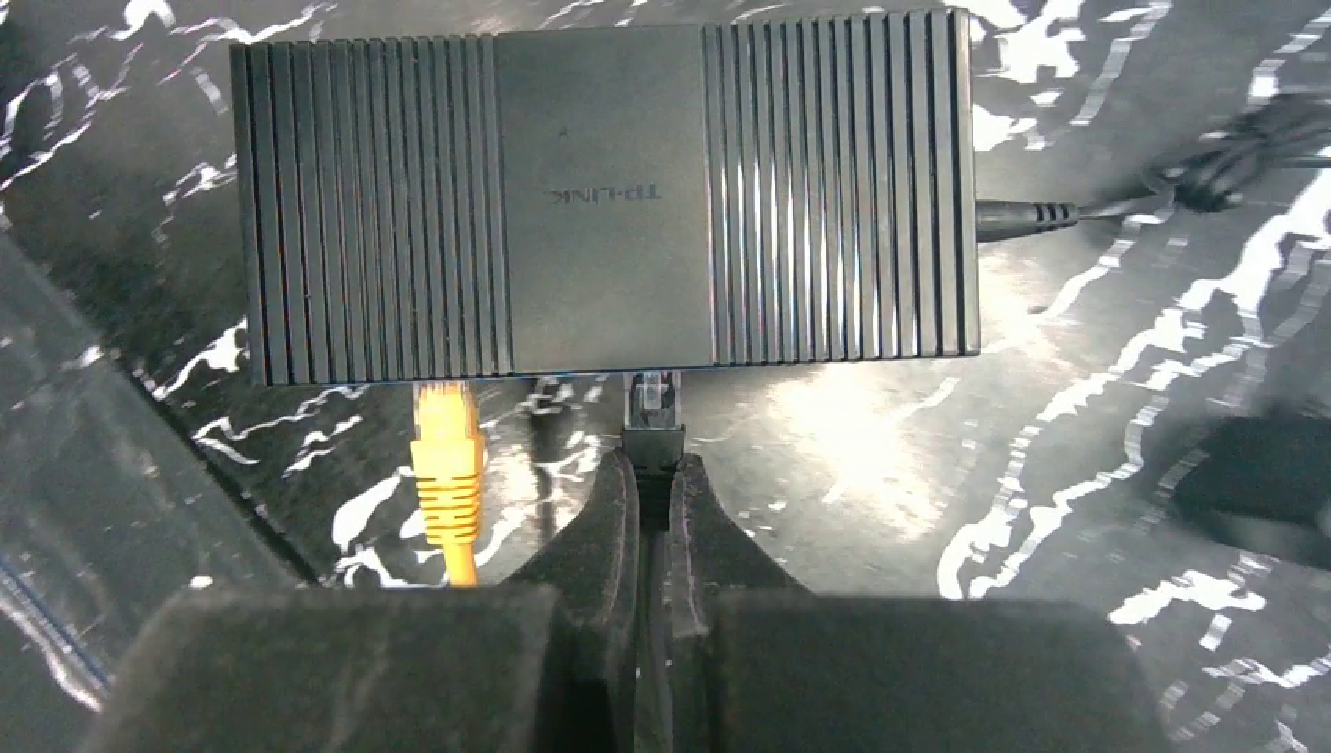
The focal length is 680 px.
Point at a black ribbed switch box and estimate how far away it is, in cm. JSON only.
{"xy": [653, 196], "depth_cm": 12.5}
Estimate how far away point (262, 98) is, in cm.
12.5
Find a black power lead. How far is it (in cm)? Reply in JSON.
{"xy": [1199, 179], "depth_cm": 21.2}
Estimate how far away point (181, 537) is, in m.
0.205
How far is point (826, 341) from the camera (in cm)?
12.6
